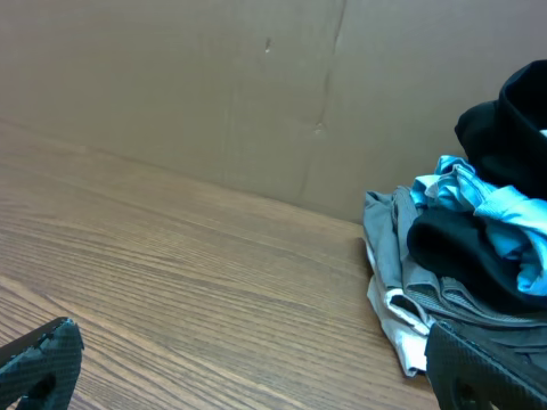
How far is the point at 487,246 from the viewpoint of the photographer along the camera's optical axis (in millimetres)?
339

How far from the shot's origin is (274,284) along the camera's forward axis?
437 millimetres

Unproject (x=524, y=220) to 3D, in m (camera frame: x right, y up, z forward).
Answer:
(0.208, -0.013, 0.316)

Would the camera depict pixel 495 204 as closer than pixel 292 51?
Yes

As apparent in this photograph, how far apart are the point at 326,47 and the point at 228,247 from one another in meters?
0.327

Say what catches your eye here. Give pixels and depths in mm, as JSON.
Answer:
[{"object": "grey garments", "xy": [405, 251], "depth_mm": 386}]

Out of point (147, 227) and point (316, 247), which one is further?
point (316, 247)

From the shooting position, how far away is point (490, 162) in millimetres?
372

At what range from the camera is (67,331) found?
8.6 cm

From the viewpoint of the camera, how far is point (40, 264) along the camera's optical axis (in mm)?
384

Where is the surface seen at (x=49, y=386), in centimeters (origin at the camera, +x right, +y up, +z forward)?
(-5.0, -4.1, 8.0)

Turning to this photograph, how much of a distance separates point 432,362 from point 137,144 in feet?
2.271

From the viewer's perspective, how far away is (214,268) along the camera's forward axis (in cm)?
44.3

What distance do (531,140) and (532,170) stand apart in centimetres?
2.9

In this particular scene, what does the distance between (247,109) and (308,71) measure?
0.117m

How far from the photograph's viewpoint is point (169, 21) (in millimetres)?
589

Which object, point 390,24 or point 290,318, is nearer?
point 290,318

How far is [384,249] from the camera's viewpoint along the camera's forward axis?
0.418 metres
